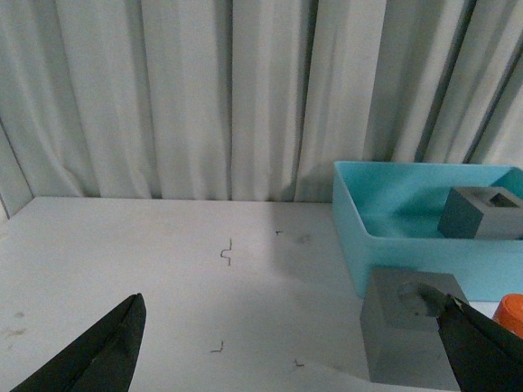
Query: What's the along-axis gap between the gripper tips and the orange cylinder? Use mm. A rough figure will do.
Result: 178 millimeters
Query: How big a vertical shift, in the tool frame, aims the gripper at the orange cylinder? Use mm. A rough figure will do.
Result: down by 182 millimeters
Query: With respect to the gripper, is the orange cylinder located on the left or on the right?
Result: right
